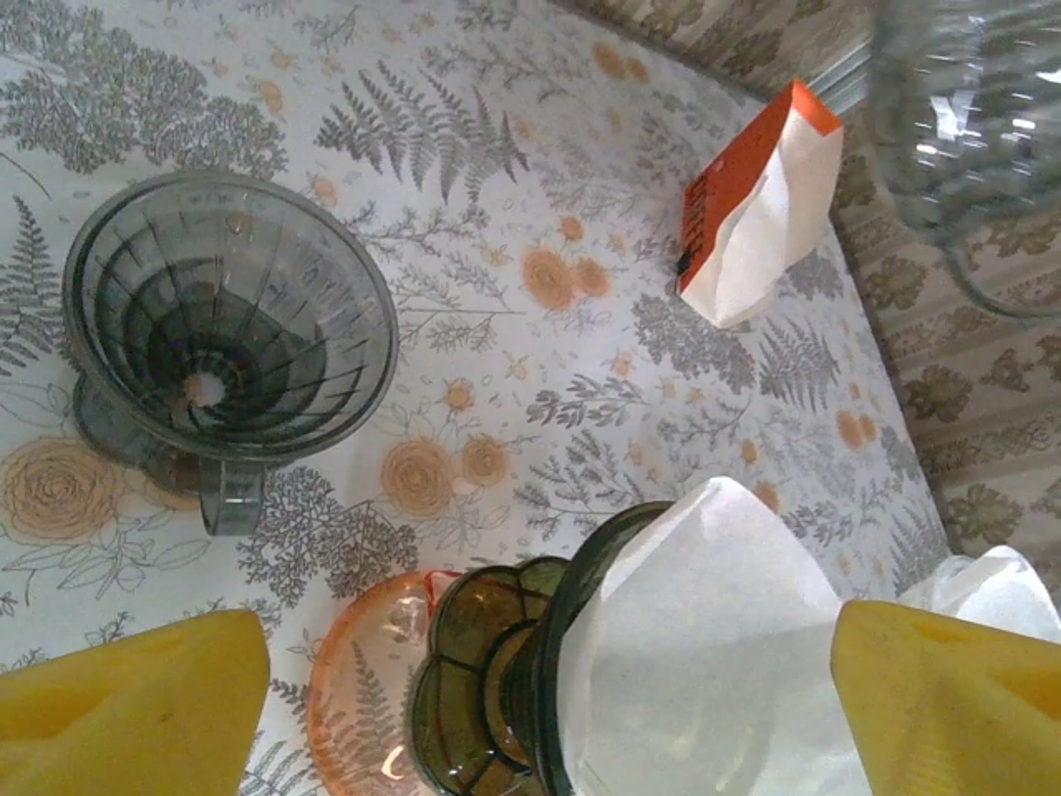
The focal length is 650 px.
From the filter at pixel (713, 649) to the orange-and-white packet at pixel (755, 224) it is 35.7 centimeters.
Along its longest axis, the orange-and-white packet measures 17.4 centimeters.
